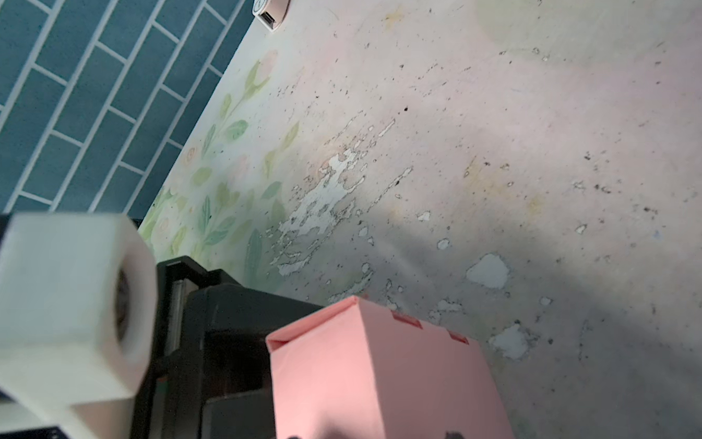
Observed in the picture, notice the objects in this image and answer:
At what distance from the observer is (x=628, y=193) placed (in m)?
0.15

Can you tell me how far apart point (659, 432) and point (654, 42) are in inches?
6.55

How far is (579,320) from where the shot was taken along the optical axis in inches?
5.86

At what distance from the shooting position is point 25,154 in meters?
0.50

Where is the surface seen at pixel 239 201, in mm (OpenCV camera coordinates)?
(-116, -15, 379)

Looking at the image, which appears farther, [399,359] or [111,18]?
[111,18]

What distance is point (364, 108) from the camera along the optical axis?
0.30m

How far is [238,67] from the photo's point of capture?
0.51 metres

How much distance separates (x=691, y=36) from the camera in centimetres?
16.2

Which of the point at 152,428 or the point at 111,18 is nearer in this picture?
the point at 152,428

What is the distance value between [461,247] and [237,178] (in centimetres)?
28.0

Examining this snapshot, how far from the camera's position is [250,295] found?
0.469 ft

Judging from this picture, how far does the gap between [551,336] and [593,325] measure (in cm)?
1.7

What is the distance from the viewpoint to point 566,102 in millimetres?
189

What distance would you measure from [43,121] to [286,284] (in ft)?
1.47

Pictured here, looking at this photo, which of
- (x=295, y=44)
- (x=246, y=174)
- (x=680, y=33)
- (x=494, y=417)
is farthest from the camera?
(x=295, y=44)

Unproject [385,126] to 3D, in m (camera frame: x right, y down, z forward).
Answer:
(0.027, -0.065, 0.275)

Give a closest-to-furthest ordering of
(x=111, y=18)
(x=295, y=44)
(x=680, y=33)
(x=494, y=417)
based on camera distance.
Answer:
(x=494, y=417) < (x=680, y=33) < (x=295, y=44) < (x=111, y=18)

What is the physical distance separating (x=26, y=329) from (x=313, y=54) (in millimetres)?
366

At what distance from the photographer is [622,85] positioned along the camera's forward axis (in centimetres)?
17.4

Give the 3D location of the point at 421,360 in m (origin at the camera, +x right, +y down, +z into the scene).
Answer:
(0.024, 0.045, 0.115)

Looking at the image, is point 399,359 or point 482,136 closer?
point 399,359

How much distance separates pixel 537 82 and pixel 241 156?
1.014ft
